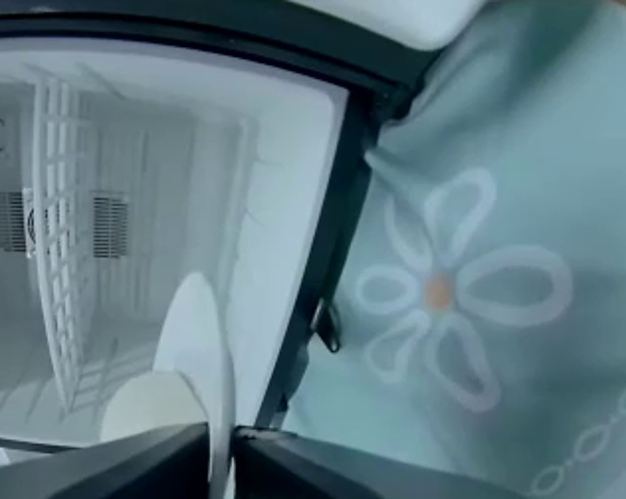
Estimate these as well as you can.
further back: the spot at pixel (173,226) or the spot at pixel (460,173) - The spot at pixel (173,226)
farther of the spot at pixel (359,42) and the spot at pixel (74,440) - The spot at pixel (74,440)
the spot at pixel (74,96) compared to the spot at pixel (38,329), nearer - The spot at pixel (74,96)
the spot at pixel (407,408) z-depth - 7.2 inches
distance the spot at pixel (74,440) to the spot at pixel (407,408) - 12.7 inches
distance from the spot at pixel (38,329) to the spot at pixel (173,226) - 10.9 inches
